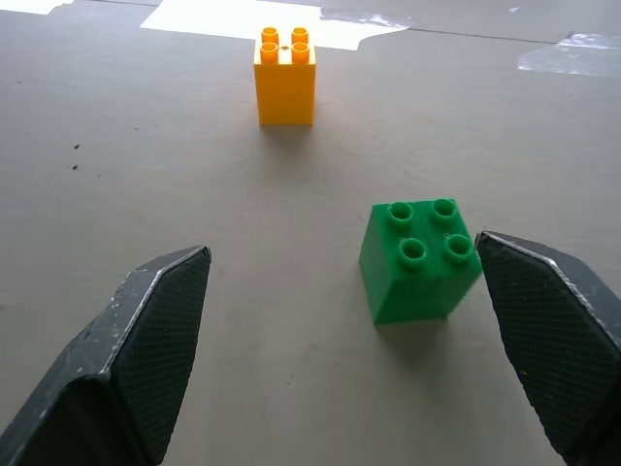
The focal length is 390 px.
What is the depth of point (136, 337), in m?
0.062
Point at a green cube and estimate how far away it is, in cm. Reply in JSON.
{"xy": [419, 257], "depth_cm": 11.4}
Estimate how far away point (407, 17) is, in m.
0.281
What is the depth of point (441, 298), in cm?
12.2
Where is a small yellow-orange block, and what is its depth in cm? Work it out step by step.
Pixel: (285, 65)
Endpoints: (285, 41), (285, 123)
Size in pixels = 123 - 41 = 82 px
Actual size ~ 4.0 cm
Depth = focal length * actual size / size in pixels = 390 * 4.0 / 82 = 19.0 cm
